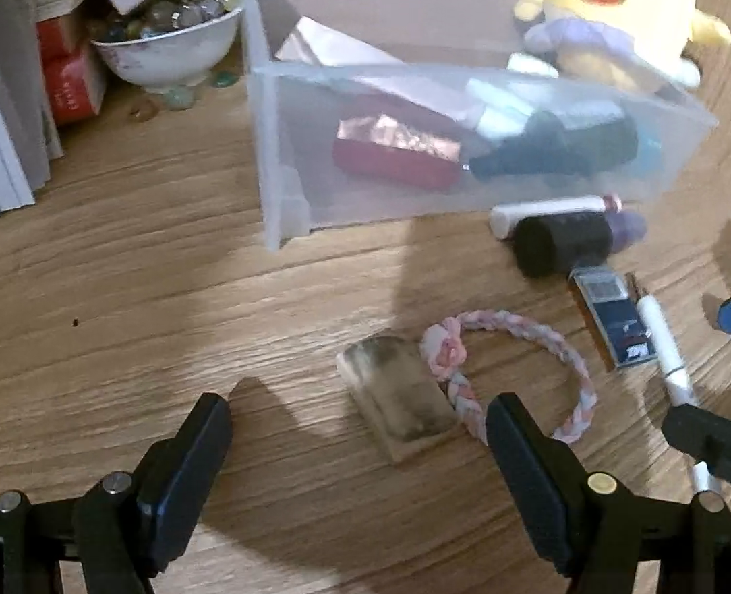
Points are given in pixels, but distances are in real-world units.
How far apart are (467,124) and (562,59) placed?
0.233 meters

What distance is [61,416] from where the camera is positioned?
11.2 cm

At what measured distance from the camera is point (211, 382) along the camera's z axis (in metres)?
0.128

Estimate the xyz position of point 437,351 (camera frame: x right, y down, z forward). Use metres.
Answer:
(0.024, 0.018, 0.132)

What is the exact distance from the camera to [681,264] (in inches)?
7.56

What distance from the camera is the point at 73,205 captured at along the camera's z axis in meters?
0.168

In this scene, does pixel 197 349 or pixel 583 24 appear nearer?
pixel 197 349

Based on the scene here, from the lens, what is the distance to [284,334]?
0.142m

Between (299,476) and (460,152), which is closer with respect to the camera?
(299,476)

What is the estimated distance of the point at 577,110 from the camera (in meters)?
0.143

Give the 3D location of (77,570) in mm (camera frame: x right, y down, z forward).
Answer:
(-88, 85, 83)

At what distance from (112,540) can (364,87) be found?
130mm

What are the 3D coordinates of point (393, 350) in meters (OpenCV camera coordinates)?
(0.009, 0.017, 0.132)

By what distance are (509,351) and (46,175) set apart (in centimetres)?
25.1

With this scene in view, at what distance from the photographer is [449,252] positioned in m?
0.173

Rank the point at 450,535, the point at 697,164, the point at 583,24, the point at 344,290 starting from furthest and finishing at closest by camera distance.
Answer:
the point at 697,164
the point at 583,24
the point at 344,290
the point at 450,535

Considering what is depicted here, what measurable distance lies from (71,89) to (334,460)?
24.0 centimetres

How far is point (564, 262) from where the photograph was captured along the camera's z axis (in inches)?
6.06

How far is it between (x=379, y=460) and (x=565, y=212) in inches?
4.98

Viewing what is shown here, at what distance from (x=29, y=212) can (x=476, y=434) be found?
9.23 inches

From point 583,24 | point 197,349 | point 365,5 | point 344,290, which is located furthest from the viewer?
point 583,24

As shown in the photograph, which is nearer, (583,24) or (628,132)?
(628,132)

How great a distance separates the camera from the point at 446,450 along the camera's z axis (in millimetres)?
124
